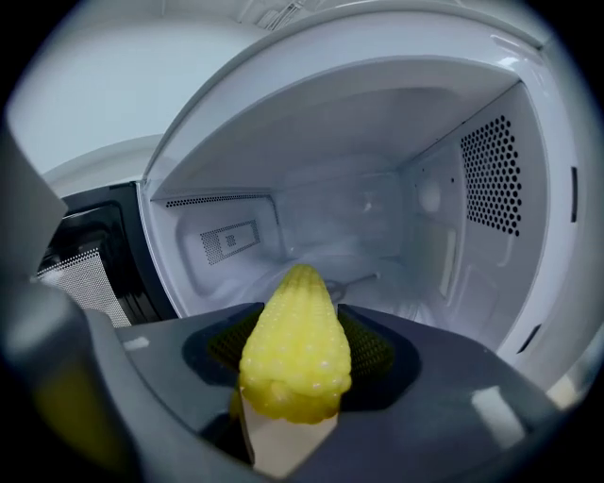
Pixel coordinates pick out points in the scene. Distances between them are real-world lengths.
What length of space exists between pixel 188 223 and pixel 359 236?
1.040 ft

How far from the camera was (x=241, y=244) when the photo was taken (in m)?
0.285

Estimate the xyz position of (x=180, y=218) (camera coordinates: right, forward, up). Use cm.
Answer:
(-15.8, 15.1, 2.4)

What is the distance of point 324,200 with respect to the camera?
0.327 m

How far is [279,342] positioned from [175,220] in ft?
0.607

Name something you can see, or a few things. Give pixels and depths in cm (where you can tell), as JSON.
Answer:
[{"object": "white microwave", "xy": [377, 217], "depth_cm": 28.2}, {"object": "glass turntable", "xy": [329, 269]}]

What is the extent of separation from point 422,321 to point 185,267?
11.38 inches

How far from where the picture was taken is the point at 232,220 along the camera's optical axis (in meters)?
0.260

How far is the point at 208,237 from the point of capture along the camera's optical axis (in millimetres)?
210

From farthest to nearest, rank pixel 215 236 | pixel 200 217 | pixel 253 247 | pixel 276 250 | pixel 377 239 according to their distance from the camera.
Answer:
pixel 276 250 → pixel 253 247 → pixel 377 239 → pixel 215 236 → pixel 200 217

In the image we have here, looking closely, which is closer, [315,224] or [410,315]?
[410,315]

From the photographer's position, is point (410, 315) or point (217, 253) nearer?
point (410, 315)

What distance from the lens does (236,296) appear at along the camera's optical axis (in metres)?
0.224

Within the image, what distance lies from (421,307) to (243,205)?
0.333 metres

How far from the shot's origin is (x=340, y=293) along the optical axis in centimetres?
20.2

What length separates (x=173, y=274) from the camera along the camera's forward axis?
139 mm

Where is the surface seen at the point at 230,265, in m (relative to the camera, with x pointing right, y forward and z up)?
(-0.136, 0.250, -0.053)

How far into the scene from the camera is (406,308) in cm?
13.9
